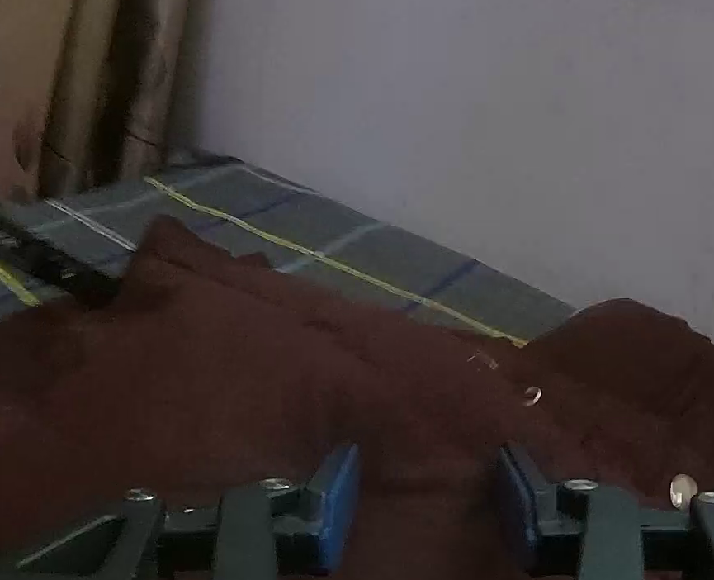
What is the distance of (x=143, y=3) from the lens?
64.3 cm

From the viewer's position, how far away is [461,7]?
51.8 cm

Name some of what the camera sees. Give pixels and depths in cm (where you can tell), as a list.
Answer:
- garment [237, 369]
- beige curtain [78, 5]: 59.8 cm

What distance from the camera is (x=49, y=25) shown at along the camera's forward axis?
24.11 inches

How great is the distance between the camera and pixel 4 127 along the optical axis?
665 mm

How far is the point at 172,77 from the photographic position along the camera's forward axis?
2.313 ft

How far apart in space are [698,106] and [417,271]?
10.28 inches

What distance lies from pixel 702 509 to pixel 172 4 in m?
0.733

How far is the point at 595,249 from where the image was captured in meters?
0.493

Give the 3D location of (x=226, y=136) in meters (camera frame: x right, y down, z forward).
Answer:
(-0.162, -0.187, 0.740)

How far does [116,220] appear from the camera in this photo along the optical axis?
18.95 inches

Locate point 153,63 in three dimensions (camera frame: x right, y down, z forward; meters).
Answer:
(-0.243, -0.264, 0.673)

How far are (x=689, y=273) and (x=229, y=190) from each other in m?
0.424

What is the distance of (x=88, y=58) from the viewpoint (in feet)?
2.050

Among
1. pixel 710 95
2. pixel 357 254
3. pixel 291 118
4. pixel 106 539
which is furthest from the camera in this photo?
pixel 291 118

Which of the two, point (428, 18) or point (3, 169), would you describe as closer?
point (428, 18)

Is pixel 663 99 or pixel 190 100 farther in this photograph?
pixel 190 100

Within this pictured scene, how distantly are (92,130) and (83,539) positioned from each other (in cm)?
69.1
